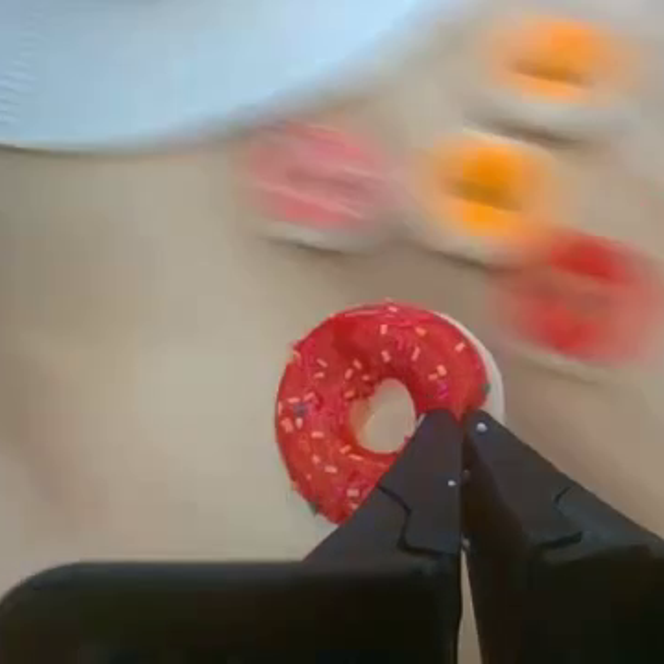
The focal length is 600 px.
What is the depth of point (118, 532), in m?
0.193
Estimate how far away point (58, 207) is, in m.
0.236
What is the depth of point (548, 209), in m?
0.204
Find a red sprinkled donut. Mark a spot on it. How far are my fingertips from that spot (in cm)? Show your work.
Where the fingertips would meet: at (458, 439), depth: about 10.9 cm
Red sprinkled donut: at (362, 391), depth: about 12.3 cm
Forward = object depth - fingertip depth = 12.3 - 10.9 = 1.4 cm
Right of the fingertips: about -1.8 cm
Down from the fingertips: about -0.7 cm
Distance = sqrt(forward^2 + right^2 + down^2) = sqrt(1.4^2 + (-1.8)^2 + (-0.7)^2) = 2.4 cm
